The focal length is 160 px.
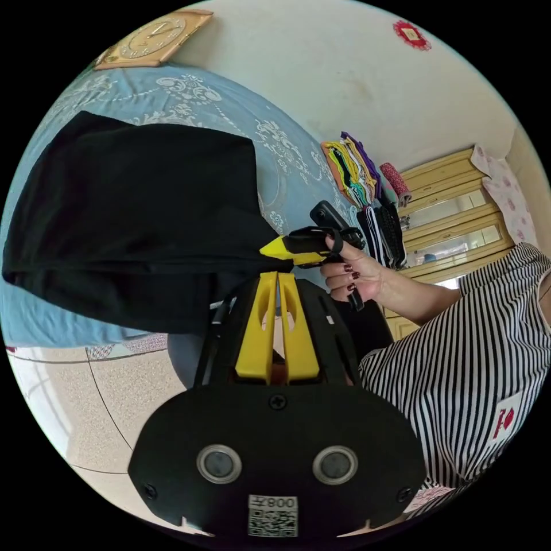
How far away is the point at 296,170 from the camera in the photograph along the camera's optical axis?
67.0cm

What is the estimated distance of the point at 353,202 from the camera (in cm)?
133.6

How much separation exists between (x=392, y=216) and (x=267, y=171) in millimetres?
1528

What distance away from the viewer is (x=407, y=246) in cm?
196.6

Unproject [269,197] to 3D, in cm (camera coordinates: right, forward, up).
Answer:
(-2.7, 47.5, 27.0)

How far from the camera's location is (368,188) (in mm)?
1100

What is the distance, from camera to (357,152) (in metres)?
0.954

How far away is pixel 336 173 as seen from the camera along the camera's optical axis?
1.145 metres

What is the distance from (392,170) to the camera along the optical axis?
1.317 metres

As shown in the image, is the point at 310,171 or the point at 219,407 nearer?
the point at 219,407

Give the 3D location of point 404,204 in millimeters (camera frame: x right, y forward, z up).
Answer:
(1633, 1552, 990)

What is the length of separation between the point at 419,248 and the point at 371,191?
1512 millimetres

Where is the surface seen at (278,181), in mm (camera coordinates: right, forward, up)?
(2, 533, 373)

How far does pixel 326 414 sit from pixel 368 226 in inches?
49.31

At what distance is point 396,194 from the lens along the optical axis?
137.7 centimetres

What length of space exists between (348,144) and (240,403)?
1.623m

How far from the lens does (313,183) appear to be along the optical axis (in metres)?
0.768

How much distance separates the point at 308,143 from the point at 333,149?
0.983ft

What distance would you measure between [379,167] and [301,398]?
91.39 inches
